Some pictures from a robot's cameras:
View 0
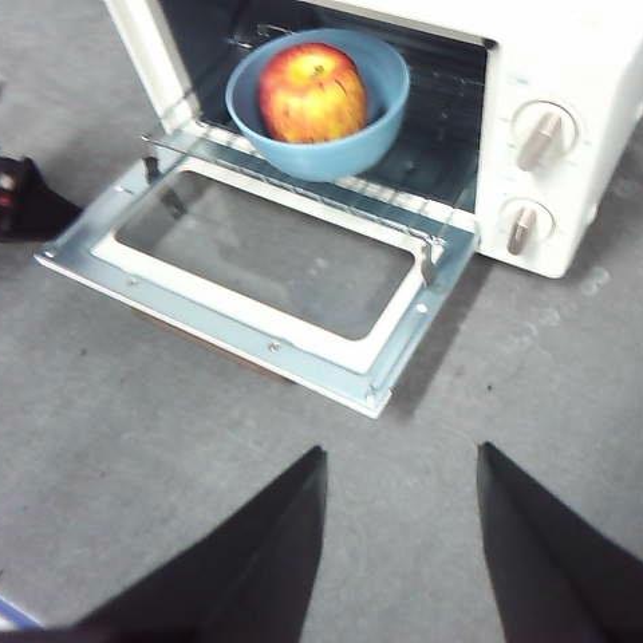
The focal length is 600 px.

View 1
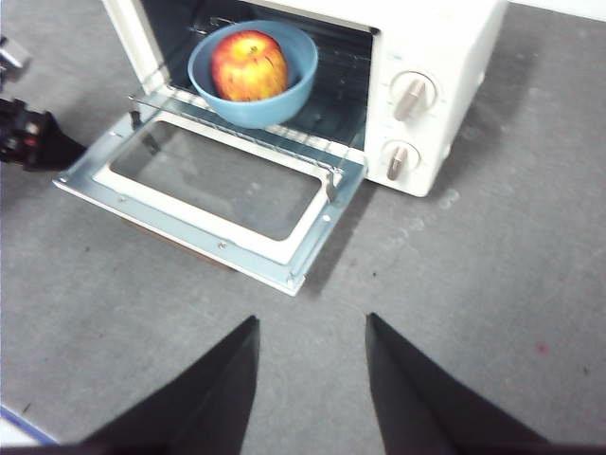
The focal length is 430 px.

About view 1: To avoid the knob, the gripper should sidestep left.
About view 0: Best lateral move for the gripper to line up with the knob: right.
